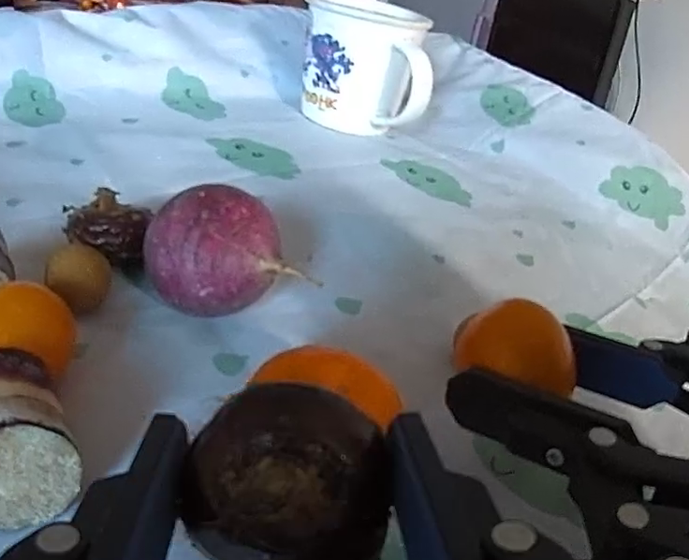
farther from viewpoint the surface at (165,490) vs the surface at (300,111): the surface at (300,111)
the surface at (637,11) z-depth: 142.0 centimetres
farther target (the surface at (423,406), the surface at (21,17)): the surface at (21,17)
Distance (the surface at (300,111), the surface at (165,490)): 39.1 centimetres
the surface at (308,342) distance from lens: 22.0 centimetres
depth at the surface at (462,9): 282.8 centimetres
